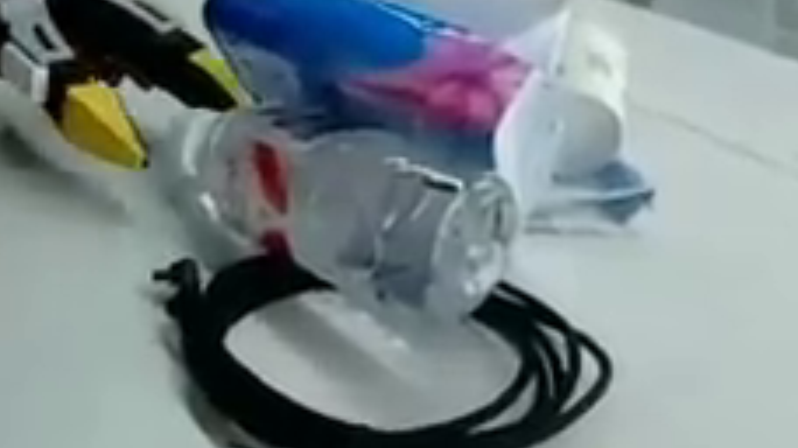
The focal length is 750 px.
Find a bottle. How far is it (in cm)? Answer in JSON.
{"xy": [414, 239], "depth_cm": 24.0}
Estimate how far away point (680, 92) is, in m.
0.70
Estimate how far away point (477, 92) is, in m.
0.25
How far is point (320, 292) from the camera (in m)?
0.29
